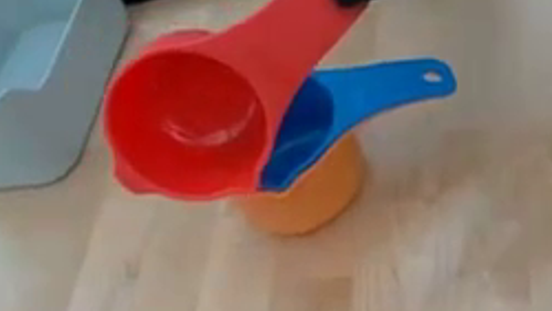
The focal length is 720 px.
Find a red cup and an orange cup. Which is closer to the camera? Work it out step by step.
Red cup: at (202, 93), depth ≈ 32.2 cm
Orange cup: at (290, 212), depth ≈ 38.9 cm
Comparison: 32.2 < 38.9
Closer to the camera: red cup
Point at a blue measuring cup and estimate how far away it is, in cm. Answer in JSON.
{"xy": [343, 98], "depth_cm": 37.5}
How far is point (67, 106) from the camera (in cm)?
49.8
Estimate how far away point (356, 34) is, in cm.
48.2
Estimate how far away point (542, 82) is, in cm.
40.8
